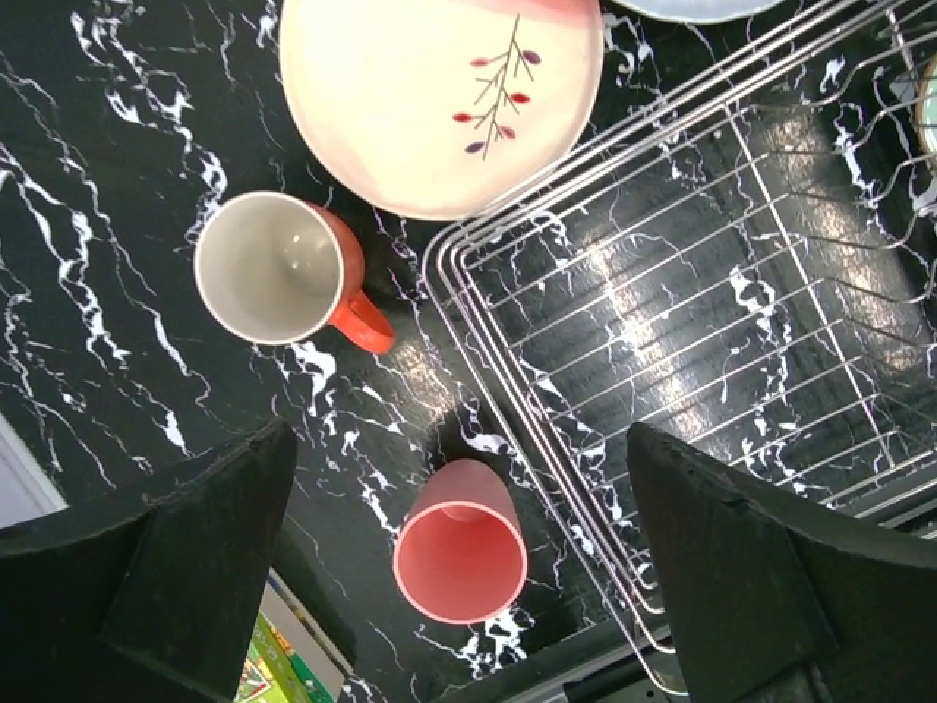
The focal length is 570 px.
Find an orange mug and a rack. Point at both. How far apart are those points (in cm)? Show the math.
Orange mug: pixel (278, 262), depth ≈ 39.1 cm
Rack: pixel (740, 303), depth ≈ 40.2 cm
Difference across the image ≈ 32.3 cm
Depth difference = 40.2 - 39.1 = 1.1 cm
Total distance = sqrt(difference across the image^2 + depth difference^2) = sqrt(32.3^2 + 1.1^2) = 32.3 cm
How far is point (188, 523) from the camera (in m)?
0.09
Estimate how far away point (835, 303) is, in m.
0.40
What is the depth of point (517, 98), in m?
0.38
